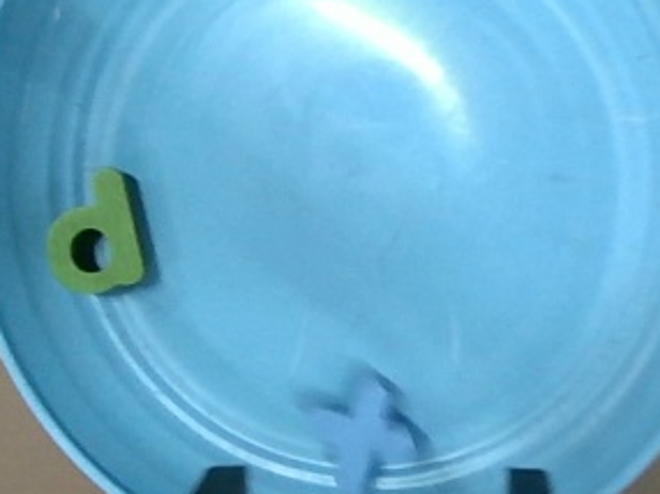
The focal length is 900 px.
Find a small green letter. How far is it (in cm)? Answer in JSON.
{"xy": [95, 257], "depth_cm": 24.3}
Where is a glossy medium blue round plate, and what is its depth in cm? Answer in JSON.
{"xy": [363, 137], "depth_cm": 23.6}
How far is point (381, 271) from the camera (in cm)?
23.7
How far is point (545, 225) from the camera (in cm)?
22.9
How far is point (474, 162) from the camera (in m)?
0.231
